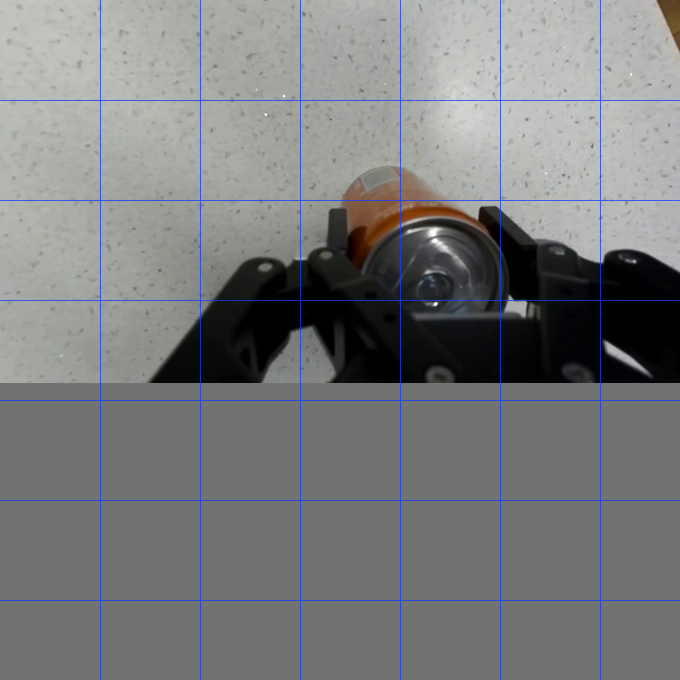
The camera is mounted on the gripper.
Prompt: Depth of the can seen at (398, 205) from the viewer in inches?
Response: 6.1 inches

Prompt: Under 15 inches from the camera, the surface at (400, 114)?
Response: yes

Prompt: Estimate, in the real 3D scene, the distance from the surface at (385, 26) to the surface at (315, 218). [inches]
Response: 4.6 inches

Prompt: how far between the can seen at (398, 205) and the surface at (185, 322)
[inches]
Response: 6.7 inches

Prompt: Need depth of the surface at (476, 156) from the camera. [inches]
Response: 9.3 inches

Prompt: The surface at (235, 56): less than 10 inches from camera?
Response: yes

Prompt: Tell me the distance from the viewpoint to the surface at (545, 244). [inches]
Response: 5.0 inches

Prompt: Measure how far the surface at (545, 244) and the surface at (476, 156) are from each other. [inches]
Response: 4.7 inches

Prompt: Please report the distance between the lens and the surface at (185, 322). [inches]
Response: 9.6 inches

